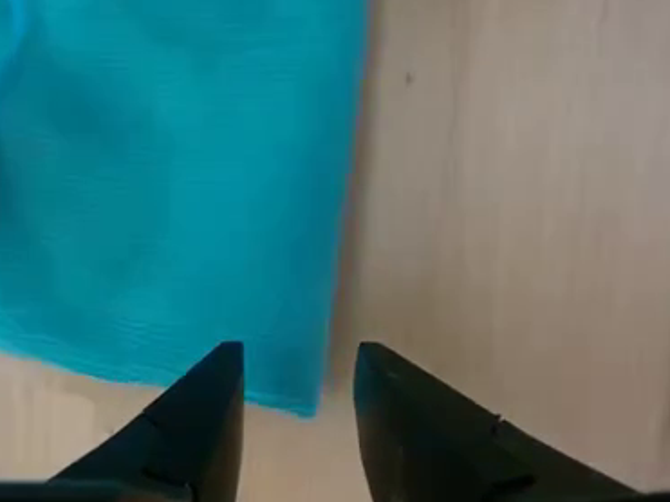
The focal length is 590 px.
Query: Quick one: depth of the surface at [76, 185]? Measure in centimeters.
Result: I'd estimate 15.8 cm.
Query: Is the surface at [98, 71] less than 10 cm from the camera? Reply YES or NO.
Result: NO
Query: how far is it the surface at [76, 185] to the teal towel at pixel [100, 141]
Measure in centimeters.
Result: I get 1.4 cm.
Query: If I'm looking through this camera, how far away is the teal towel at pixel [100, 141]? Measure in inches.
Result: Around 6.1 in.
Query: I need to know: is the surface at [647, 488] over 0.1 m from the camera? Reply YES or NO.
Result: YES
